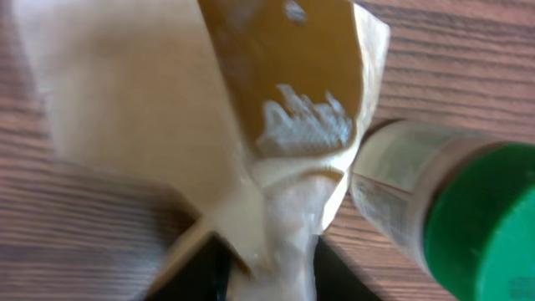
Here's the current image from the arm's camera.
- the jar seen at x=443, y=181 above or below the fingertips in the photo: Above
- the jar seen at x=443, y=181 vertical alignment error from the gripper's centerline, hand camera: 18 millimetres up
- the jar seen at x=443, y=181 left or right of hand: Right
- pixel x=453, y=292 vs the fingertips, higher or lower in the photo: Lower
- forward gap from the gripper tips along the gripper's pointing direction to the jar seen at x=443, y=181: 15 millimetres
